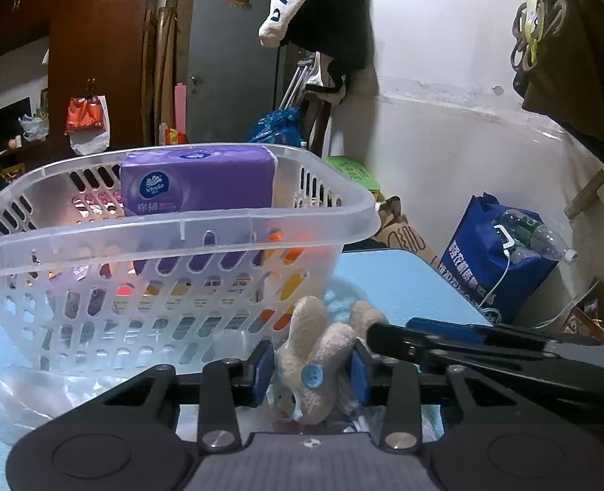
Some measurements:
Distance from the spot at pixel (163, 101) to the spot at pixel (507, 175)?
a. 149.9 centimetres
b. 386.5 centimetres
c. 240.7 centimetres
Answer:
c
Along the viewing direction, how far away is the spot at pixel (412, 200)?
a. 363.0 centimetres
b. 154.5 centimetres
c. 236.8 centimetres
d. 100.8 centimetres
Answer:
d
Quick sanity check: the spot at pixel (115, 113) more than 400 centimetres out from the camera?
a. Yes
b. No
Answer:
b
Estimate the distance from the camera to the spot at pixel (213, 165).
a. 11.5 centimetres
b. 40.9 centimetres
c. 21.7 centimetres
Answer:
c
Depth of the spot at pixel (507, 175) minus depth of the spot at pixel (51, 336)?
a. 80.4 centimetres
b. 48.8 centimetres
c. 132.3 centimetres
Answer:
b
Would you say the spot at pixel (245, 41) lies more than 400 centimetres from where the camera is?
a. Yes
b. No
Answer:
b
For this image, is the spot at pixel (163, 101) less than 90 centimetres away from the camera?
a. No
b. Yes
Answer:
a
